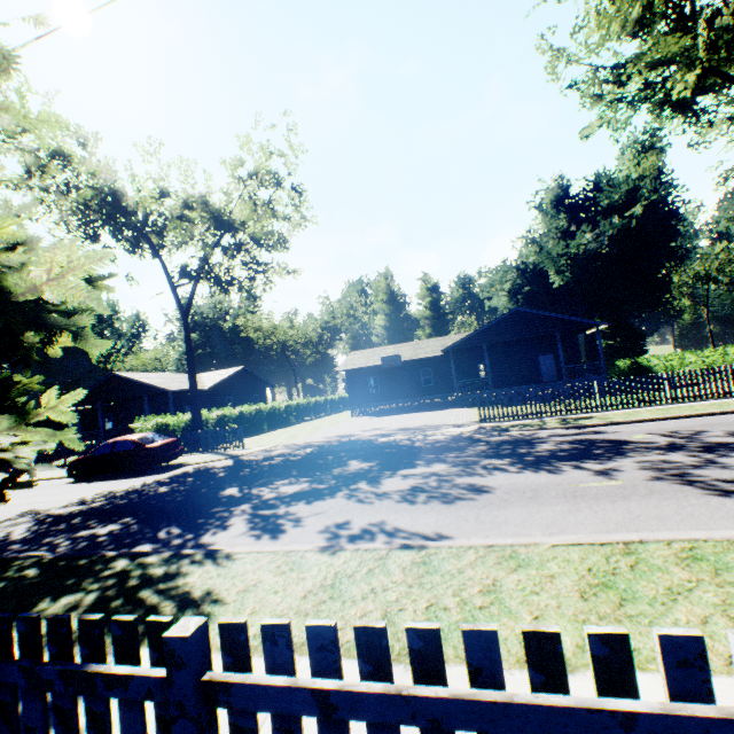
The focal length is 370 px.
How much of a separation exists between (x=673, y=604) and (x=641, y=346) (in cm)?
5354

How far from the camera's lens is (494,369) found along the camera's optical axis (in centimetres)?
3169

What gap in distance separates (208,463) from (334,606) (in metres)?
13.9

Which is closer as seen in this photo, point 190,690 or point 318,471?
point 190,690

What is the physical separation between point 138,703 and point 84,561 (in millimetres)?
5712

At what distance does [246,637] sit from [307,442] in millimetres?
17967

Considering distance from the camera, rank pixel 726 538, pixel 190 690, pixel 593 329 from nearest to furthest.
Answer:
pixel 190 690 → pixel 726 538 → pixel 593 329

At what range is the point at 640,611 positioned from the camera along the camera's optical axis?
2947 mm

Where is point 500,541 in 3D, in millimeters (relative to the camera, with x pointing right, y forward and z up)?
(1641, 4508, -2148)

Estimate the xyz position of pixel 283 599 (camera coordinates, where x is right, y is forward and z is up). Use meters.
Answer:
(-0.88, 3.88, -2.45)

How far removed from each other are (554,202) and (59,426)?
58.8 m

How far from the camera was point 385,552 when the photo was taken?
466cm

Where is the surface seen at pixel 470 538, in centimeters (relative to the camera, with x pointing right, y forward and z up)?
(141, 500, -233)

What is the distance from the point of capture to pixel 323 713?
133 centimetres

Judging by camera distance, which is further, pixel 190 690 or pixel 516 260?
pixel 516 260

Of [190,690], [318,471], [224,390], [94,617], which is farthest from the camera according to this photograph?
[224,390]

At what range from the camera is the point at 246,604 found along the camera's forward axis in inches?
152

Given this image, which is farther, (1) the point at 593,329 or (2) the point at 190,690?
(1) the point at 593,329

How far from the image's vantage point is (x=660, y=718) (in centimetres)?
107

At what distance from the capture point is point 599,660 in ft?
3.78

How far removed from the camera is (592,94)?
20.5m

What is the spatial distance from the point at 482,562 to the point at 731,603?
2.00 m

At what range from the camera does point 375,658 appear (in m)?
1.33
